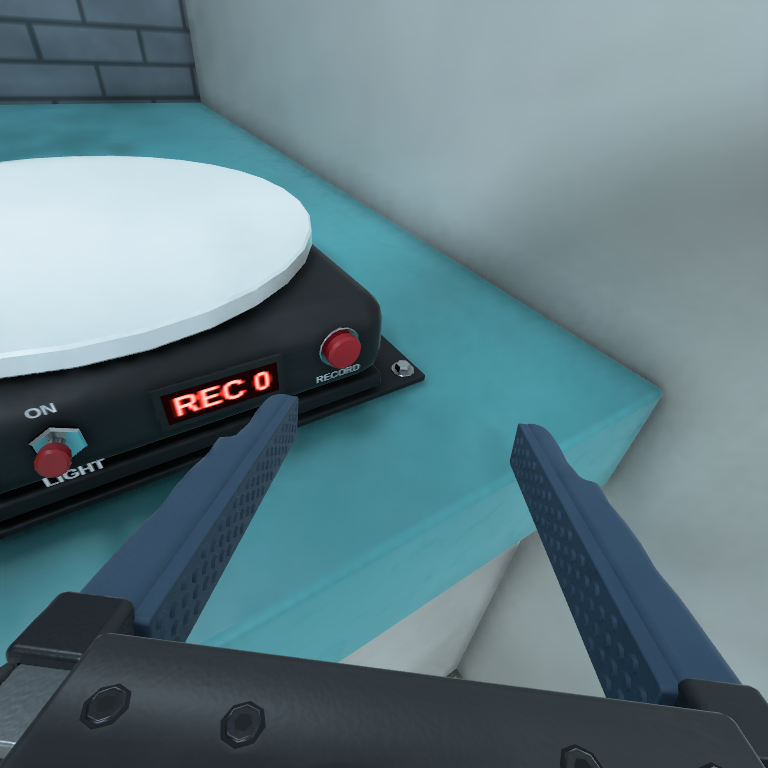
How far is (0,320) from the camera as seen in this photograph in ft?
0.64

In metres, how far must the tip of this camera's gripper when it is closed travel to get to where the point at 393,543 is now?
0.09

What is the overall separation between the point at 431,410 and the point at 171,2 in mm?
1203

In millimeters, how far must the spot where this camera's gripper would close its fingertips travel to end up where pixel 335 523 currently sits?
98

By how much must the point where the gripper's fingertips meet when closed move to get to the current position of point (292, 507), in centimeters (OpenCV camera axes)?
(-5.8, 5.0, 7.7)

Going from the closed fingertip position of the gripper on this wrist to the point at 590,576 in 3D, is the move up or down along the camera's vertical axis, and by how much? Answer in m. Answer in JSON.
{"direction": "down", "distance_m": 0.024}

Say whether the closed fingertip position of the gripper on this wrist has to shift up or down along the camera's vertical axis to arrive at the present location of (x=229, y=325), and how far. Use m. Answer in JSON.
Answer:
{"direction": "up", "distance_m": 0.048}

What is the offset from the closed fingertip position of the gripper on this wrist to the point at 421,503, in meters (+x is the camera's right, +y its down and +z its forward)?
(0.013, 0.050, 0.086)

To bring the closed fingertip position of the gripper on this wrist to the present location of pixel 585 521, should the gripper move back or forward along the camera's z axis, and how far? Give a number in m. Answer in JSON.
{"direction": "back", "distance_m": 0.058}

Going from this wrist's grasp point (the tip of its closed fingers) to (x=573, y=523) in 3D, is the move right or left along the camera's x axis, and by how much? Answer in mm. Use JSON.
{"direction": "right", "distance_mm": 38}

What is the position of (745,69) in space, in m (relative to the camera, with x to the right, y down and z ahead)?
(0.208, -0.181, 0.258)

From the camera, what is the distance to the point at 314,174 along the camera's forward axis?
72.2 cm

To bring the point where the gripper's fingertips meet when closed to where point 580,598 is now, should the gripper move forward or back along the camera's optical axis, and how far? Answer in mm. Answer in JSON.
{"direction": "back", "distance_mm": 69}

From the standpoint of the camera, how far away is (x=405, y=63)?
484 mm

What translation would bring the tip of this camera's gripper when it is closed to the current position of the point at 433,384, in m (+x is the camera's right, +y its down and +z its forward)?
(0.029, -0.017, 0.168)

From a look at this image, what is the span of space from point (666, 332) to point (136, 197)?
0.40 metres

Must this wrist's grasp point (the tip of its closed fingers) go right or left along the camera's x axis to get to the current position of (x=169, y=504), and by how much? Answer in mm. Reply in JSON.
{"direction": "left", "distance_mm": 55}

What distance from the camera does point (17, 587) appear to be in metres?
0.20

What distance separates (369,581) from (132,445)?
0.469 feet

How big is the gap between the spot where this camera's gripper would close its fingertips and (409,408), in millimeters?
146
